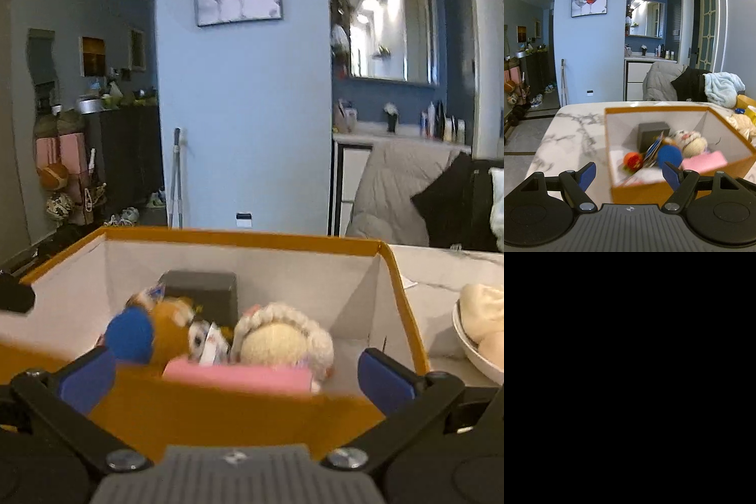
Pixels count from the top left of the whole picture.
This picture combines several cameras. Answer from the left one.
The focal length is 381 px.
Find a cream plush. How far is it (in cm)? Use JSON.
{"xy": [283, 339], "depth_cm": 28.7}
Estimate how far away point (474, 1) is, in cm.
134.4
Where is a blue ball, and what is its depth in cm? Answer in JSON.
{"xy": [130, 334], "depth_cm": 25.1}
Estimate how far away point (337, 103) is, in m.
2.15
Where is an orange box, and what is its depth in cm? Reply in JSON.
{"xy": [224, 417], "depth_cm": 17.5}
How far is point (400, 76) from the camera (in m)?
2.09
